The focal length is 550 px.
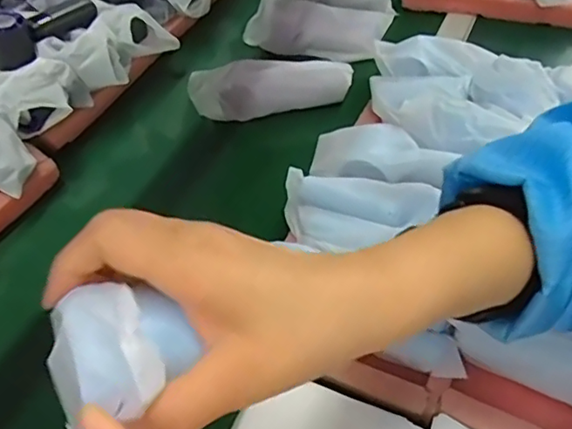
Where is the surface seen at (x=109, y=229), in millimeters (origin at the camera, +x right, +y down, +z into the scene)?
(-69, 6, 217)

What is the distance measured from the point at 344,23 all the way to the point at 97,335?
2.093ft

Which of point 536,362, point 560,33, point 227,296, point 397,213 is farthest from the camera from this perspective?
point 560,33

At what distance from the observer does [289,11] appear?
0.748 m

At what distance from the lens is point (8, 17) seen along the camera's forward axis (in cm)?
68.6

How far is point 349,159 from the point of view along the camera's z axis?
1.740 ft

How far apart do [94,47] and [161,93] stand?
0.139 metres

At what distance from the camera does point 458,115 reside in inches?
20.66

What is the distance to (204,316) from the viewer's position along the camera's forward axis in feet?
0.697

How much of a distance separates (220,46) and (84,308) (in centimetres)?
73.9

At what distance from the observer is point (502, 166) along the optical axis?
293mm

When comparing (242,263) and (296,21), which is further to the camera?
(296,21)

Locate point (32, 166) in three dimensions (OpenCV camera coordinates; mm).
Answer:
(-285, -54, 620)

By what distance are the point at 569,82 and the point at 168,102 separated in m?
0.531

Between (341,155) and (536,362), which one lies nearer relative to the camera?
(536,362)

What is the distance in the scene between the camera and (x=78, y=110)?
70.0cm

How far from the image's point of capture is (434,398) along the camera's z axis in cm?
40.4

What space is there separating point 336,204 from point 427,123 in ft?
0.420

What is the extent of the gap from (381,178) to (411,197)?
0.053m

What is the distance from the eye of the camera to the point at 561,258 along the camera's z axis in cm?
26.2

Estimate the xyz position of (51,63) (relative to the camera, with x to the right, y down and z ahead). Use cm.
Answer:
(-28.8, -18.6, 67.6)

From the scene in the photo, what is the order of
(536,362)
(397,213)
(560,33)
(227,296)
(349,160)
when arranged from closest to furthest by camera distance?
(227,296) < (536,362) < (397,213) < (349,160) < (560,33)
